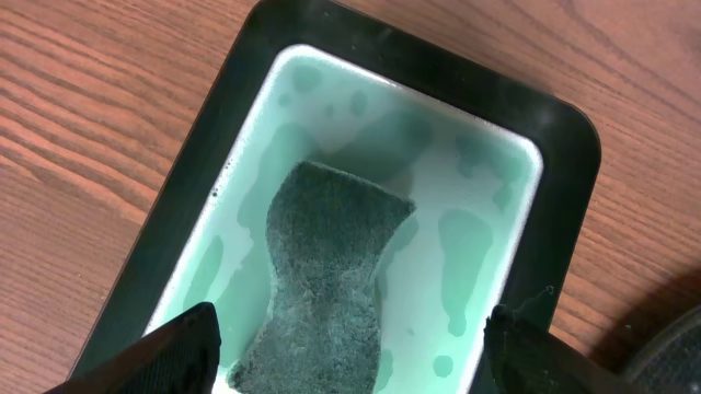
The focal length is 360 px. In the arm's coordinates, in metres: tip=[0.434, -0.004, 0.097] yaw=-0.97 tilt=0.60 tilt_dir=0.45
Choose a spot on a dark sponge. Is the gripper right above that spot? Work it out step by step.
Dark sponge: at (336, 217)
Spot straight below the gripper: (335, 291)
Offset right in the image: about 0.000 m
Offset up in the image: about 0.034 m
Image right, in the arm's axes = (cos(yaw), sin(yaw)) = (cos(-0.97), sin(-0.97)) = (0.565, -0.825)
Image up, in the arm's axes = (-sin(yaw), cos(yaw)) = (0.825, 0.565)
Move = offset right * image right + offset up * image up = 0.000 * (0.565, -0.825) + 0.034 * (0.825, 0.565) = (0.028, 0.019) m
Target = tip + move = (0.434, -0.004) + (0.028, 0.019) = (0.462, 0.015) m
Length of the move = sqrt(0.028^2 + 0.019^2) = 0.034 m
Lined up (within 0.02 m)? 0.034 >= 0.02, so no
